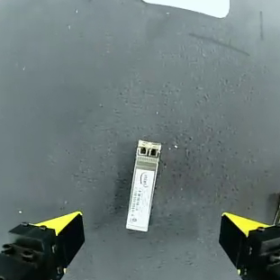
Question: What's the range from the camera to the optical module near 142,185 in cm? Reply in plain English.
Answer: The optical module near 142,185 lies at roughly 11.4 centimetres from the camera.

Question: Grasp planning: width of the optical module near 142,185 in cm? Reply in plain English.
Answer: To fit around the optical module near 142,185, the fingers should spread 1.4 centimetres.

